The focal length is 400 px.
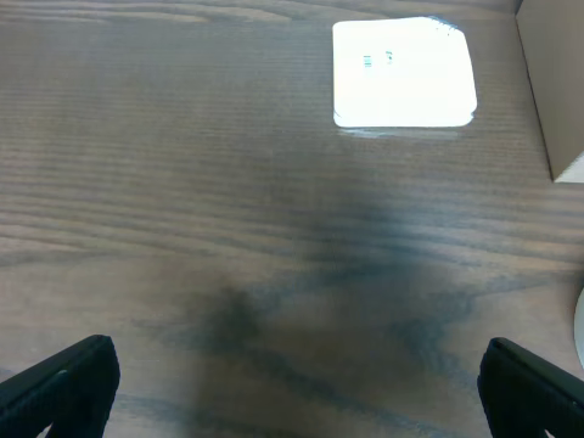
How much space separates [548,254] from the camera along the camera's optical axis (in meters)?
0.19

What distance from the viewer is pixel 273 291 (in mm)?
193

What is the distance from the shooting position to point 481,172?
0.22 metres

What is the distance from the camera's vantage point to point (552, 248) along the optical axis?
0.19 meters

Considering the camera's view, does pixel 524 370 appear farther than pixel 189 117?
No

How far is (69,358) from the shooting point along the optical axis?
83 millimetres

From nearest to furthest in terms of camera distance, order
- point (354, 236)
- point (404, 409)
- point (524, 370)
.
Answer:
point (524, 370) → point (404, 409) → point (354, 236)

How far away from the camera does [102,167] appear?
0.23 metres

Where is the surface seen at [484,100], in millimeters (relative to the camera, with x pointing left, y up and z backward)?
(-117, 72, -237)

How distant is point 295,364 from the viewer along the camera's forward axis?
17.8 cm

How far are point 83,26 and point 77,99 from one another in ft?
0.24

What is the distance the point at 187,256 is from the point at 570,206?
200 millimetres

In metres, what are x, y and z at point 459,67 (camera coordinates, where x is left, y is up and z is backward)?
(-0.101, 0.091, -0.237)

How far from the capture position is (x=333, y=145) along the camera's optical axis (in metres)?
0.23

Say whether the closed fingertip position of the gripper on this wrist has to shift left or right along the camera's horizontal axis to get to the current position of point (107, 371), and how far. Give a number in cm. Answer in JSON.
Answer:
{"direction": "left", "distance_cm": 4.6}

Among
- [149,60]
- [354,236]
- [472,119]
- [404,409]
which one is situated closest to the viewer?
[404,409]

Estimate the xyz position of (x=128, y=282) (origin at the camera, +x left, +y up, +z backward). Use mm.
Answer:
(83, -32, -200)

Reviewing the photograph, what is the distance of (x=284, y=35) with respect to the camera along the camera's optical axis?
0.27 m

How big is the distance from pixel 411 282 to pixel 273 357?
7.5cm

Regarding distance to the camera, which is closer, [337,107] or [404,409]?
[404,409]

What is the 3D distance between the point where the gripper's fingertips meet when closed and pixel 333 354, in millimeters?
90

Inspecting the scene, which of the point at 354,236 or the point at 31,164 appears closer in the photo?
the point at 354,236

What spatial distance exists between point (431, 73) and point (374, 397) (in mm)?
184

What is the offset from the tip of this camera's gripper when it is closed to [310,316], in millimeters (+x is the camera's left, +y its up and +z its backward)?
(-9, -12, -92)

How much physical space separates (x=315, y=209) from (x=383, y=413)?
0.334 feet

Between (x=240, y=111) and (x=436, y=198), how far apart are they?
127mm

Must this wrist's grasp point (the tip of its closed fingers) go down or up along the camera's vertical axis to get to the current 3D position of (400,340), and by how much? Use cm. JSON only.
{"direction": "down", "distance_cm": 2.1}
